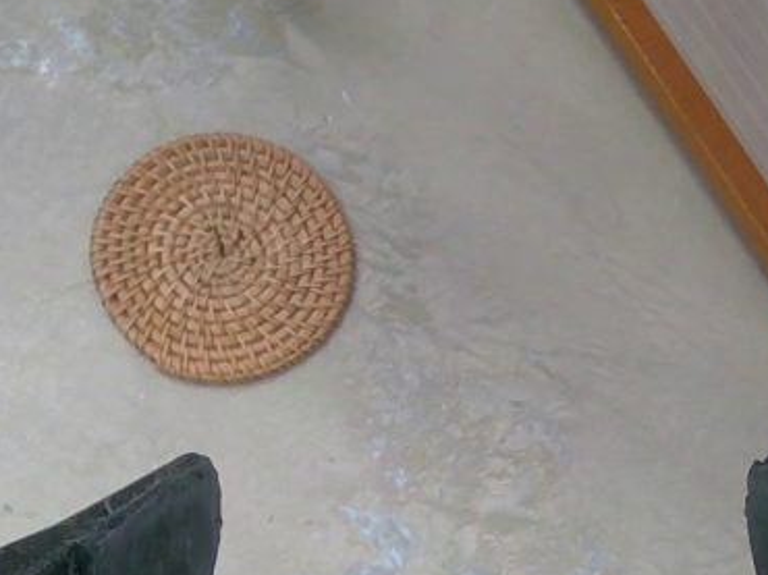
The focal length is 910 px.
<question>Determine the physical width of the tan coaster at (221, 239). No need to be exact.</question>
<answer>My estimate is 0.10 meters.</answer>
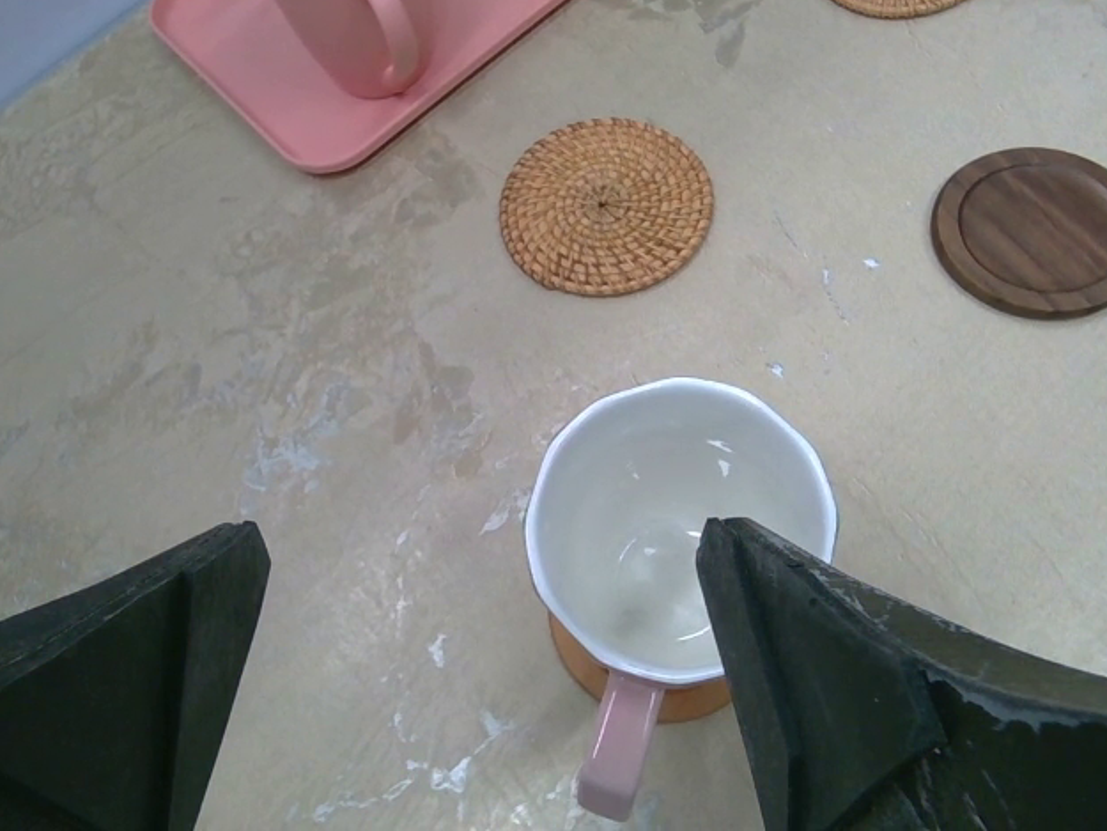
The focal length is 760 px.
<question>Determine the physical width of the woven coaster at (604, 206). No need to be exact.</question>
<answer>My estimate is 0.11 meters.</answer>
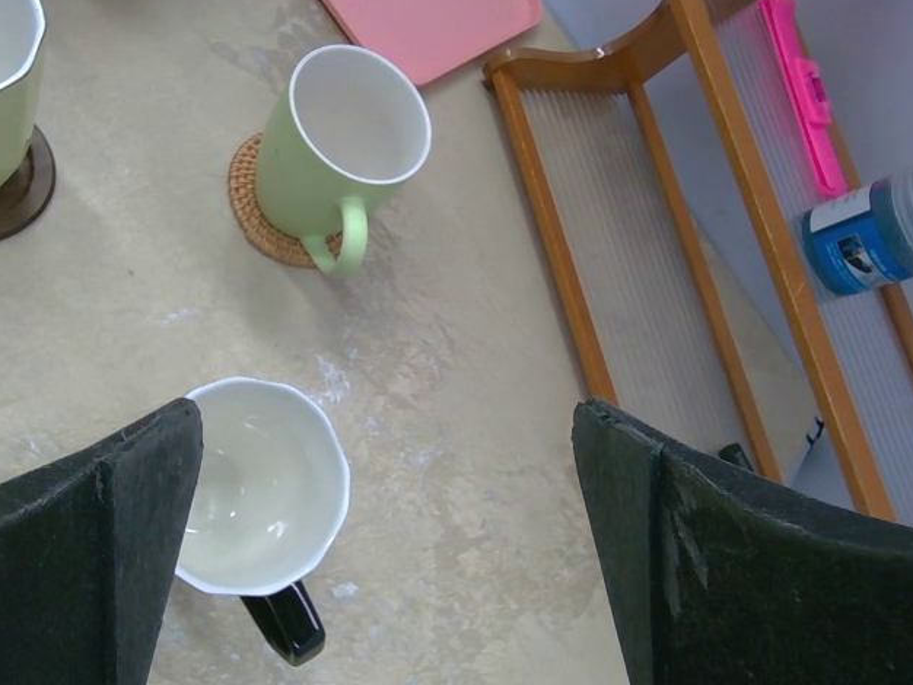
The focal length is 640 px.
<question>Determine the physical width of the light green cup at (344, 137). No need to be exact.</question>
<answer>My estimate is 0.07 meters.</answer>
